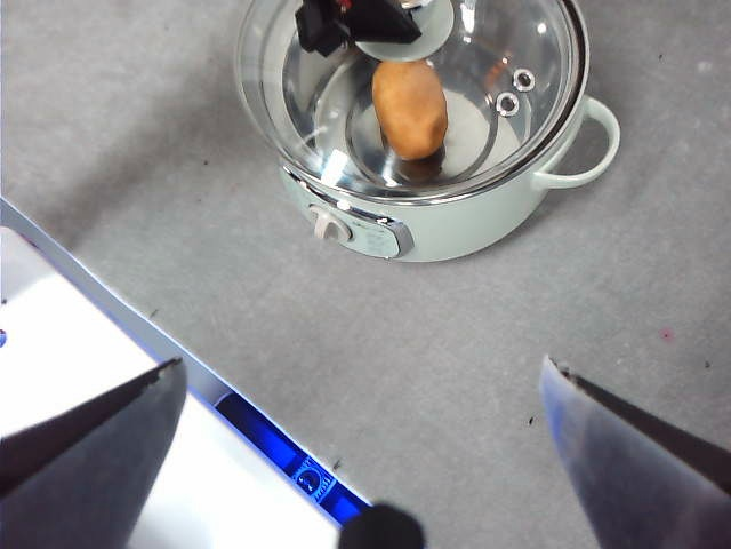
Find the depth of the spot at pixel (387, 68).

The camera is 0.392 m from the spot at pixel (387, 68).

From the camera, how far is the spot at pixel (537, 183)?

Depth: 0.365 m.

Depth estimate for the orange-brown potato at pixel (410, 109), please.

Estimated at 0.396 m.

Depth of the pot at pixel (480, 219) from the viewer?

About 0.379 m.

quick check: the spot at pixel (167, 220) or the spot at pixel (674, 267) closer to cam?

the spot at pixel (674, 267)

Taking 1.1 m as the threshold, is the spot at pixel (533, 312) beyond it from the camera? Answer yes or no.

No

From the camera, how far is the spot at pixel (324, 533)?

Depth: 0.414 m.

